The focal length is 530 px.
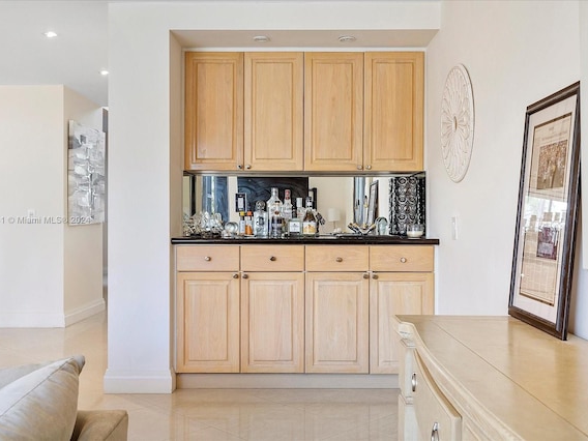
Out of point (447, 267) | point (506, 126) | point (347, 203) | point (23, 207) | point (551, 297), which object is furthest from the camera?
point (23, 207)

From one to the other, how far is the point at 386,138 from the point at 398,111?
201mm

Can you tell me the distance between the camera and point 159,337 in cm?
335

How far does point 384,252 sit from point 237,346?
113 centimetres

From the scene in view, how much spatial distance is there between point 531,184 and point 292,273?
72.3 inches

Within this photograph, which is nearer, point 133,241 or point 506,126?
point 506,126

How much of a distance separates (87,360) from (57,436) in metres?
3.55

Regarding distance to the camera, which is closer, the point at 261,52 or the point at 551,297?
the point at 551,297

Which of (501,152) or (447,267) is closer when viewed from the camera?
(501,152)

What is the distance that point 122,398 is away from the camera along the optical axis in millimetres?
3261

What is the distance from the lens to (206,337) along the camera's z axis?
11.2 ft

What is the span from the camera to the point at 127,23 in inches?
131

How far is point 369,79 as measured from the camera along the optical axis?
145 inches

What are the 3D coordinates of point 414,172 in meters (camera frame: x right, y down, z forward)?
(0.85, -0.34, 3.73)

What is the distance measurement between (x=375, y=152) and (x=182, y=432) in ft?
7.09

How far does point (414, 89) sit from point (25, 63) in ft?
10.9

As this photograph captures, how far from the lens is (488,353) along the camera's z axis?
1251 mm

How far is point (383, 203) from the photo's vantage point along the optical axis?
12.9ft

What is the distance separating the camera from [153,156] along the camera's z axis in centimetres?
335

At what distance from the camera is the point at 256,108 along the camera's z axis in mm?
3664

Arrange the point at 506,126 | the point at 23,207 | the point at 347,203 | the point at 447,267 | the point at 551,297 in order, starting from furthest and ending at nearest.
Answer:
the point at 23,207, the point at 347,203, the point at 447,267, the point at 506,126, the point at 551,297

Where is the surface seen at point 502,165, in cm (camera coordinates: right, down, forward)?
(87, -23, 223)

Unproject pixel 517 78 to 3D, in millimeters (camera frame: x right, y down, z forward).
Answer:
(872, -556, 2075)
